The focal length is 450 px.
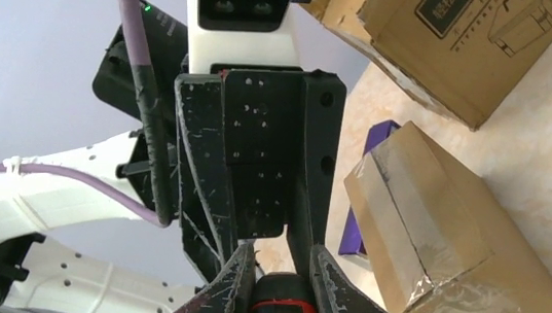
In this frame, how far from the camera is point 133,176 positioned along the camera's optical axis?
0.34 meters

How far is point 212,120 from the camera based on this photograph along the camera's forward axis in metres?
0.22

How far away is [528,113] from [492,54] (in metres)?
0.07

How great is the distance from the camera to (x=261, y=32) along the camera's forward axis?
0.23 metres

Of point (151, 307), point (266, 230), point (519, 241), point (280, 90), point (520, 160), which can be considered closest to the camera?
point (280, 90)

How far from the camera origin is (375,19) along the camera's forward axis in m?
0.40

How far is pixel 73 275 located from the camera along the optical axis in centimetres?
46.0

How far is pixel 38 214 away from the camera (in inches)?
15.00

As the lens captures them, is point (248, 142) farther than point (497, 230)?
No

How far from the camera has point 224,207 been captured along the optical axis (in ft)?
0.69

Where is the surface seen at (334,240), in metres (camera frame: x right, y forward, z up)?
(0.084, 0.625, -0.120)

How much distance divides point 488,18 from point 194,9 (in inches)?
13.90

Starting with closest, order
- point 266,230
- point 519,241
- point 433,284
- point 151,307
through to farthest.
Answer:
point 266,230 < point 433,284 < point 519,241 < point 151,307

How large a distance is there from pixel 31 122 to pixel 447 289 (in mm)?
661

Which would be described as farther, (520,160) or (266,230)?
(520,160)

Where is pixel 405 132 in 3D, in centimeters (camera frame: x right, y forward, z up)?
(12.3, 41.9, 2.3)

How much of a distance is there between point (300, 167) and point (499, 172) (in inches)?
12.42

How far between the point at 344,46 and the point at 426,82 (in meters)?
0.39

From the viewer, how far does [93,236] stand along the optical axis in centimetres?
78.6

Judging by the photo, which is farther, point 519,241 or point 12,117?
point 12,117

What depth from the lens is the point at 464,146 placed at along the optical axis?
515 millimetres

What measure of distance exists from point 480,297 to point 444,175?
0.323 feet

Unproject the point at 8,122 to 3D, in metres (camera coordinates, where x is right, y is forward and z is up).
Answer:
(-0.406, 0.700, 0.051)
